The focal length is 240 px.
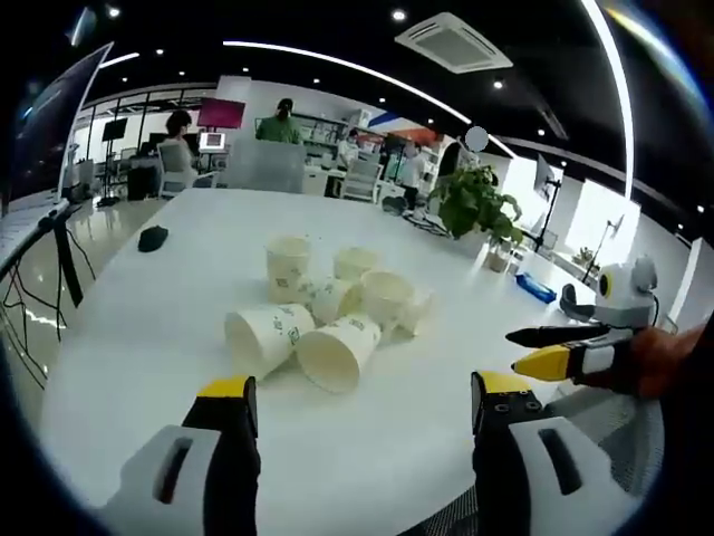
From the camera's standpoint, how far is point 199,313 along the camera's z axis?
0.866ft

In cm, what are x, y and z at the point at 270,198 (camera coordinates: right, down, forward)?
(-37.8, -27.9, 88.3)

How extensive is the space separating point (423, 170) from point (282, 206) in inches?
146.39

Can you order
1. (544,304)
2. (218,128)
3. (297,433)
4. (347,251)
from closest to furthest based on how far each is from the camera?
(297,433)
(347,251)
(544,304)
(218,128)

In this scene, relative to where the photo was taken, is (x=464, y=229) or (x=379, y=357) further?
(x=464, y=229)

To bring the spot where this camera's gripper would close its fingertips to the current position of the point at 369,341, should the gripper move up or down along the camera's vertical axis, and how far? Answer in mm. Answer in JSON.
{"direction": "down", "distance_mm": 27}

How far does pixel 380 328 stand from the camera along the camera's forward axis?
0.283m

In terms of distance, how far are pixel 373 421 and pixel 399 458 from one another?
50mm

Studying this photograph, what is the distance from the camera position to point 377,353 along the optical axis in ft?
0.978

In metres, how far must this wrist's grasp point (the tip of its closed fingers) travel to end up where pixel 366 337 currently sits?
0.111

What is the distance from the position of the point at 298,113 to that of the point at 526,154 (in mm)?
5344

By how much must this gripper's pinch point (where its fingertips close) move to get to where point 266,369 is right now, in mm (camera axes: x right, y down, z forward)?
(-88, 45, 67)

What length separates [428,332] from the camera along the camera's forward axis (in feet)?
1.193

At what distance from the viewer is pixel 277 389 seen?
0.210 m

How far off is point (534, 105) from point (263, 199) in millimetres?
4300

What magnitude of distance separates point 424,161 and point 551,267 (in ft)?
10.782

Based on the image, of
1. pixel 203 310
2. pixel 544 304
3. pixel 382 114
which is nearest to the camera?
pixel 203 310

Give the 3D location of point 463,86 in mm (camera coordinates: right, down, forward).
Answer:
(1729, -3092, 2892)

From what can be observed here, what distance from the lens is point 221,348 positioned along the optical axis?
0.754ft

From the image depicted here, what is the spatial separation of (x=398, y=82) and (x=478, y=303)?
4.102m

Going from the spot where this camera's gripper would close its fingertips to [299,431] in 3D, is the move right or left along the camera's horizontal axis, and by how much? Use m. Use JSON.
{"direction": "left", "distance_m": 0.057}

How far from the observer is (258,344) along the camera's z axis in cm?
18.4

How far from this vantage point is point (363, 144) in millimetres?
4946

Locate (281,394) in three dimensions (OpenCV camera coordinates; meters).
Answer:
(-0.083, 0.131, 0.206)

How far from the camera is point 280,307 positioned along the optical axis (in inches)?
9.36

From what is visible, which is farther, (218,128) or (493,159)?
(493,159)

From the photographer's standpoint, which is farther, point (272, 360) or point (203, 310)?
point (203, 310)
